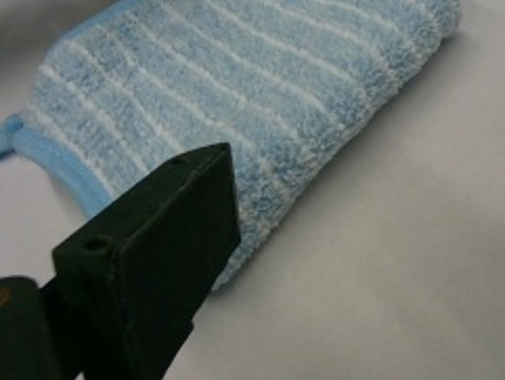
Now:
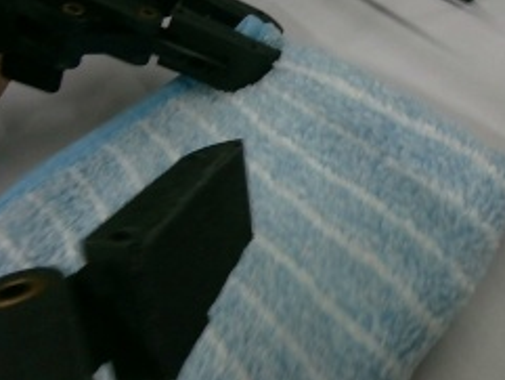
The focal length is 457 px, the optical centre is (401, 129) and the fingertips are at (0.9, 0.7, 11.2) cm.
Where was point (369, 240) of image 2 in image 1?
[349, 28]
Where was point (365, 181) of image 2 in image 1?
out of view
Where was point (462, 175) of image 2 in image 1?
out of view
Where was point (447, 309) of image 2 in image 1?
[400, 65]
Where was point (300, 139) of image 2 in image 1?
out of view
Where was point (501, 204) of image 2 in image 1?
[443, 5]
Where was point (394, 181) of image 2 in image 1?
out of view
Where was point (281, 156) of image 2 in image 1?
out of view
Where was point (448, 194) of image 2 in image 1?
out of view
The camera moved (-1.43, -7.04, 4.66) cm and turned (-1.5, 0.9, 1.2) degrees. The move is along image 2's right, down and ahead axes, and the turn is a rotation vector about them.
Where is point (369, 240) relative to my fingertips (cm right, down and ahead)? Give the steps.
In image 1: (349, 28)
Lens distortion: small
Corrected for the turn = (349, 28) rotated by (1.5, -0.9, -1.2) degrees = (339, 16)
Shift in y = 16 − 240 = -224 px
Pixels from centre = 16 − 129 = -113 px
Depth = (focal length × move down − pixels from centre × move ahead) ÷ shift = (457 × (-7.04) − (-113) × 4.66) ÷ (-224) = (-3217.28 − (-526.58)) ÷ (-224) = -2690.7 ÷ (-224) = 12.0 cm
Right of the camera = (x − centre x) × depth ÷ focal length = (369 − 401) × 12.0 ÷ 457 = -0.8 cm
Down from the camera = (y − centre y) × depth ÷ focal length = (240 − 129) × 12.0 ÷ 457 = 2.9 cm
From the fingertips = (right, down, depth) − fingertips = (-0.8, 2.9, 12.0) − (0.9, 0.7, 11.2) = (-1.7, 2.2, 0.8) cm
Between the fingers? no
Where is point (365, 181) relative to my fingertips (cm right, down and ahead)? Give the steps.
In image 1: out of view, so can't triangulate
Depth ≈ 13.1 cm
Right of the camera = (x − centre x) × depth ÷ focal length = (365 − 401) × 13.1 ÷ 457 = -1.0 cm
Down from the camera = (y − centre y) × depth ÷ focal length = (181 − 129) × 13.1 ÷ 457 = 1.5 cm
From the fingertips = (right, down, depth) − fingertips = (-1.0, 1.5, 13.1) − (0.9, 0.7, 11.2) = (-1.9, 0.8, 1.9) cm
Between the fingers? no
